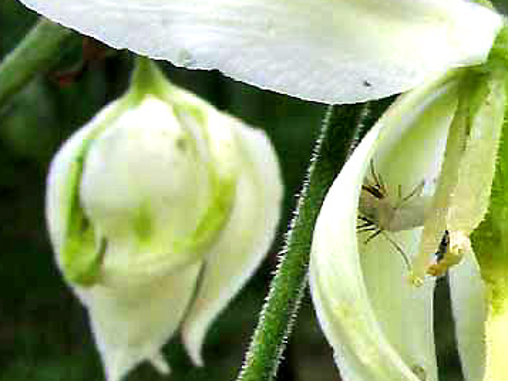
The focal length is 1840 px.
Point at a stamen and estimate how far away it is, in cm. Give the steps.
Location: (441, 195)
Edge pixels: (417, 285), (460, 90)
Apparent span = sqrt((460 - 417)^2 + (285 - 90)^2) = 200 px
Actual span ≈ 1.5 cm
Depth = focal length * actual span / apparent span = 1840 * 1.5 / 200 = 13.8 cm
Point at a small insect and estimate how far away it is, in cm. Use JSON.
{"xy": [389, 211], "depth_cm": 13.9}
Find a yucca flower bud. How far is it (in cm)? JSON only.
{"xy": [158, 218], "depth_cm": 18.7}
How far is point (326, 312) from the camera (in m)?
0.126
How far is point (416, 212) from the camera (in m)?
0.141
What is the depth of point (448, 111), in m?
0.143
